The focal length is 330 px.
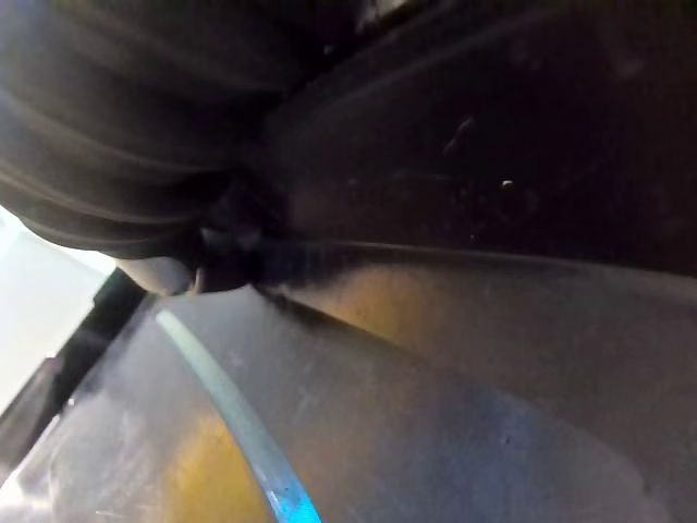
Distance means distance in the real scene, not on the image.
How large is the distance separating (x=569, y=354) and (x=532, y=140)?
0.183 feet

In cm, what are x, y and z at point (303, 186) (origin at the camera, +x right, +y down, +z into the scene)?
(-1.0, -2.2, 8.2)

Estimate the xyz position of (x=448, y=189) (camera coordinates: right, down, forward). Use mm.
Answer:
(25, -20, 79)

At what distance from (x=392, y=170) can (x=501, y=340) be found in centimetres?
5.1

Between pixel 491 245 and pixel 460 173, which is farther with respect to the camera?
pixel 491 245

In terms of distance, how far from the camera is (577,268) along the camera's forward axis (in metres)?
0.08

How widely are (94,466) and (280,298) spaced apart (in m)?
0.10

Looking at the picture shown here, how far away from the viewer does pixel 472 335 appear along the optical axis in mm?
89

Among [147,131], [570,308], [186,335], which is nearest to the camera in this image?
[147,131]

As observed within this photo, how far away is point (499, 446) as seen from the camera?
0.247 feet

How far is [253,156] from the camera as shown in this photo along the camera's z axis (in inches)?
2.99

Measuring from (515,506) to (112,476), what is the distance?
0.416ft

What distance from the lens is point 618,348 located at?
0.229 ft

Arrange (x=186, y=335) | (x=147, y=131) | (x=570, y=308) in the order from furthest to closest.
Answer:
(x=186, y=335) → (x=570, y=308) → (x=147, y=131)

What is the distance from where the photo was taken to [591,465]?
6.5cm

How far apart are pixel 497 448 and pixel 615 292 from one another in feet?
0.14

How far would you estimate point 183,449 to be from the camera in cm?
10.3

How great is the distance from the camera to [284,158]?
0.07 m

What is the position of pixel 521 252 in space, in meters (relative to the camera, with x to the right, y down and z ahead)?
(0.048, -0.006, 0.089)

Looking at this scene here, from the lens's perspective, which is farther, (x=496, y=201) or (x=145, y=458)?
(x=145, y=458)

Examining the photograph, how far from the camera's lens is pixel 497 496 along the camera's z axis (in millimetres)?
71
